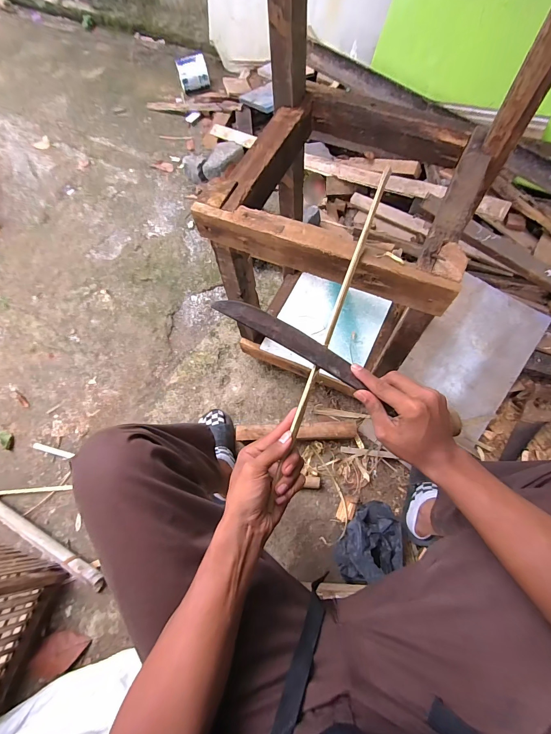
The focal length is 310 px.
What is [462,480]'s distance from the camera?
33.1cm

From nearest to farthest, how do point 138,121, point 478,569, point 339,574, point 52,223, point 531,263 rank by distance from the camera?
1. point 478,569
2. point 339,574
3. point 531,263
4. point 52,223
5. point 138,121

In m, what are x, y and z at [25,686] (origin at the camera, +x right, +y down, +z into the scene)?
(-0.573, 0.737, 0.704)

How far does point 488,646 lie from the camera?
0.329m

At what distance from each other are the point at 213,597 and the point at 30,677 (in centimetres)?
80.4

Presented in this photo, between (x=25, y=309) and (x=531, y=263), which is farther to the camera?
(x=25, y=309)

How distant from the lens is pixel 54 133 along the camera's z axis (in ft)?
5.278

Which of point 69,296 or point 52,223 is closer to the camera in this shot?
point 69,296

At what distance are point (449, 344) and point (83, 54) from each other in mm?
2466

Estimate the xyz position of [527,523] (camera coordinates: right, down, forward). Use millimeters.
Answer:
(254, 159, 291)

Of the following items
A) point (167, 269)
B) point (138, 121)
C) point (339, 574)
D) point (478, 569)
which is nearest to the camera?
point (478, 569)

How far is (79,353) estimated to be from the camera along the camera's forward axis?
1.082m

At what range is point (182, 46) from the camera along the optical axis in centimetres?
178.9

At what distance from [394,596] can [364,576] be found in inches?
10.97

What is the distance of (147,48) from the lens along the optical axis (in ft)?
6.022

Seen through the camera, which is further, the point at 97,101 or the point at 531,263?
the point at 97,101

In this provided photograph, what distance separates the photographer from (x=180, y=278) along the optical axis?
1182mm

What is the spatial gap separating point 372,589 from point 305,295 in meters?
0.741

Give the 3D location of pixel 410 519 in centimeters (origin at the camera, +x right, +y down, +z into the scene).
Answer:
(33.9, 38.6, 74.0)

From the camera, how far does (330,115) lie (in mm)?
601

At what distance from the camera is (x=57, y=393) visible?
1.037m

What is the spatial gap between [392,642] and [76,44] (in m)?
2.945

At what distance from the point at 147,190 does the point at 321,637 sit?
157.8 centimetres
